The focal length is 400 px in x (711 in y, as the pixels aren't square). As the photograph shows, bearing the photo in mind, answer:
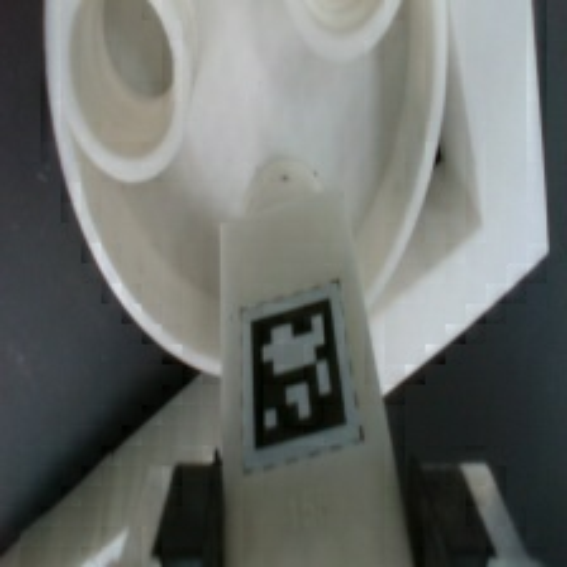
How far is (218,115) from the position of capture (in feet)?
0.405

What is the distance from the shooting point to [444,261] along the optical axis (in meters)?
0.128

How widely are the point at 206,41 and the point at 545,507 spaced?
0.747 feet

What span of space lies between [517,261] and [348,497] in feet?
0.307

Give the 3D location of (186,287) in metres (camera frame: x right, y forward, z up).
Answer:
(-0.034, 0.133, -0.002)

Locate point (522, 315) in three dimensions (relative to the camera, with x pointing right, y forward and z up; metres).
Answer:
(0.103, 0.176, -0.009)

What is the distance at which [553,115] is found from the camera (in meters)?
0.148

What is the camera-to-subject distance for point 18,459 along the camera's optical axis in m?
0.166

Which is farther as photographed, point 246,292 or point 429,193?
point 429,193

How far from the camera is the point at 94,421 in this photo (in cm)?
16.5

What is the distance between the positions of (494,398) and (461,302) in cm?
7.6

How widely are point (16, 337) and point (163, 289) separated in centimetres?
6.6

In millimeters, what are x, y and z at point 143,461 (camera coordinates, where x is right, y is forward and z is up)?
(-58, 160, -41)

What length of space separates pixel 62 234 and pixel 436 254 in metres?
0.127

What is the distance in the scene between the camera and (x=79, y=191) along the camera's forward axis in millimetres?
104

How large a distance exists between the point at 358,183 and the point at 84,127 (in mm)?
82

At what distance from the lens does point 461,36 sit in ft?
0.350

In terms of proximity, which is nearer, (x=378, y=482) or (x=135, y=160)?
(x=378, y=482)

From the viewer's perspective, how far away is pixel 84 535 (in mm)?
159

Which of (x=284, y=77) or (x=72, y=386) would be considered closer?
(x=284, y=77)

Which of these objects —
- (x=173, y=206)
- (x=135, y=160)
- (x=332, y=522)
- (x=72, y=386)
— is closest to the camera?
(x=332, y=522)

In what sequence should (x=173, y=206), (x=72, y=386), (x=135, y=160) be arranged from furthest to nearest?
(x=72, y=386)
(x=173, y=206)
(x=135, y=160)

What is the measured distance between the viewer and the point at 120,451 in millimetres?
168
